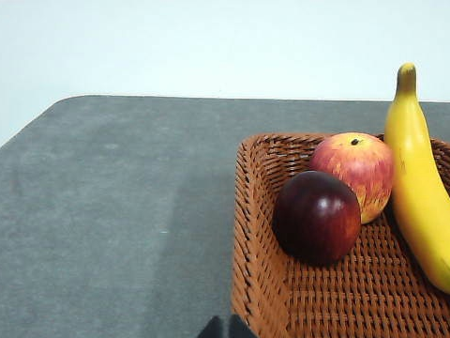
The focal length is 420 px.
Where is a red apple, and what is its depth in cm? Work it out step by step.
Pixel: (357, 159)
Endpoints: (329, 136), (388, 198)
Apparent span = √((388 − 329)² + (198 − 136)²) = 86 px
Actual span ≈ 6.9 cm
Distance from the camera = focal length × actual span / apparent span = 420 × 6.9 / 86 = 33.7 cm
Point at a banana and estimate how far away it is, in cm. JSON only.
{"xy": [449, 253], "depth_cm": 27.7}
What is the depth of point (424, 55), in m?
0.662
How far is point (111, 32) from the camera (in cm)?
64.2
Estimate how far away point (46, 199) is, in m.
0.413
